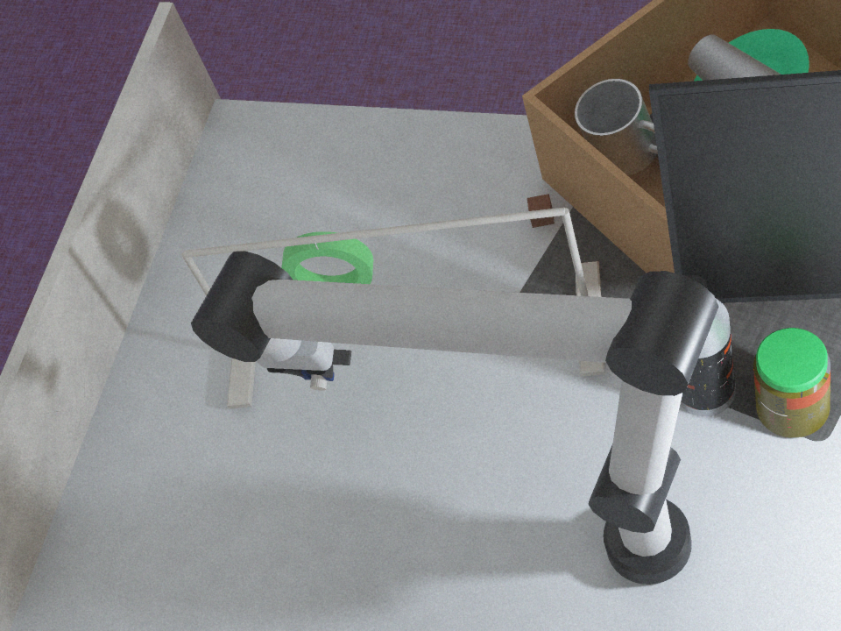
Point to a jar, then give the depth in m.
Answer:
(792, 382), 1.650 m

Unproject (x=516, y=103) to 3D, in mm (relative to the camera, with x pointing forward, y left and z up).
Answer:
(2908, -182, 402)

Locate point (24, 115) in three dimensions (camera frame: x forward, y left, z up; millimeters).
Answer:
(3178, 822, 416)

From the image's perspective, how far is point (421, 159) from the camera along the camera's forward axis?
81.98 inches

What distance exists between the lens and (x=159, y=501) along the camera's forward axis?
188.2 centimetres

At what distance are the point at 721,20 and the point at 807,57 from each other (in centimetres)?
18.1

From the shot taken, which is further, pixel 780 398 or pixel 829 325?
pixel 829 325

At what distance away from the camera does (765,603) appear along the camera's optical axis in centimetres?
164.9

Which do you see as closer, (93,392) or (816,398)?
(816,398)

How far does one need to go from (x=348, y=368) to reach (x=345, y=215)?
242 millimetres

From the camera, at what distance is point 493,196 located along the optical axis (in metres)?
2.022

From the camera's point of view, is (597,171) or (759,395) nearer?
(759,395)

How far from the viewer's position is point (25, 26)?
3.323 metres

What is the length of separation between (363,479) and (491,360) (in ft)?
0.711

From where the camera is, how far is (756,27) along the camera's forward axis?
2.074m

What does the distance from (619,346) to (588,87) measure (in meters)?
0.744

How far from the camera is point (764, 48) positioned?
1929mm

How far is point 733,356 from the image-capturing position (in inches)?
71.53
